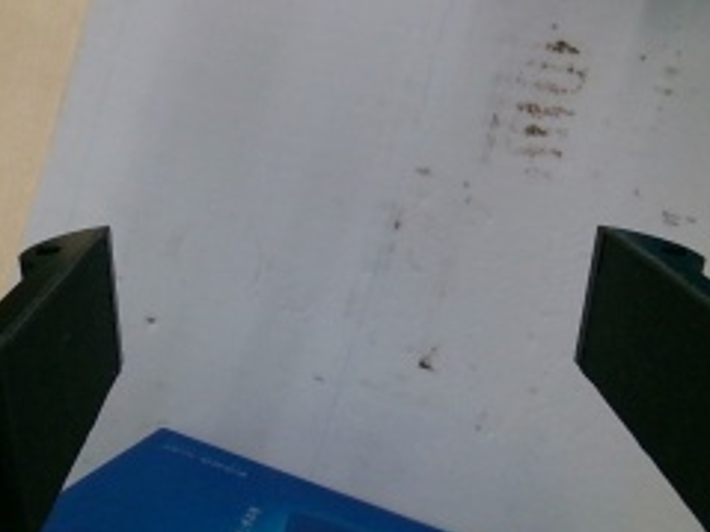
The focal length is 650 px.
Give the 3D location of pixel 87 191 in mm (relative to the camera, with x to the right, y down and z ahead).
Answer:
(-157, -44, 364)

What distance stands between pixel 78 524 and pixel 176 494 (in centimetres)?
5.6

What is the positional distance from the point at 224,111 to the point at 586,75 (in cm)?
19.4

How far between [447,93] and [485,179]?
5.0 cm

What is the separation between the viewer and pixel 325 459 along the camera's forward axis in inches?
14.00

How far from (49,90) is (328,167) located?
18.7 cm

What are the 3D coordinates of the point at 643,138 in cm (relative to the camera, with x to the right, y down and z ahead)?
(14.6, -6.6, 34.2)

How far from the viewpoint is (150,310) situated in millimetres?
362

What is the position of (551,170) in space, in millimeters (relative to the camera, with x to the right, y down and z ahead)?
(101, -50, 345)

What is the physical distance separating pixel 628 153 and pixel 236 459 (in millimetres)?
262

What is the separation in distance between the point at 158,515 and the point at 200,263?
0.470 ft

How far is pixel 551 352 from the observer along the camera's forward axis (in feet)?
1.137

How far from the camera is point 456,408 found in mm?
350

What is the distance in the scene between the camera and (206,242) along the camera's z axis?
1.177 feet

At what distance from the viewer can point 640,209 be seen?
0.343 meters

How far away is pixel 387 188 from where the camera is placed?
13.82 inches

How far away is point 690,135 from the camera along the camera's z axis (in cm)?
34.0

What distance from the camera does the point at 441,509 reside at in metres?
0.351
